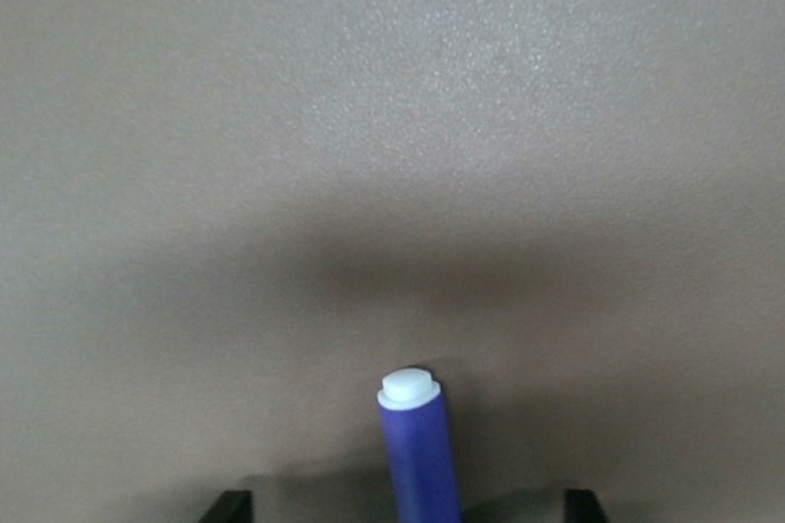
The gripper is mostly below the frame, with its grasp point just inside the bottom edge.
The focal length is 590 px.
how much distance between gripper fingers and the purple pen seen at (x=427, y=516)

Something like 2.7 cm.

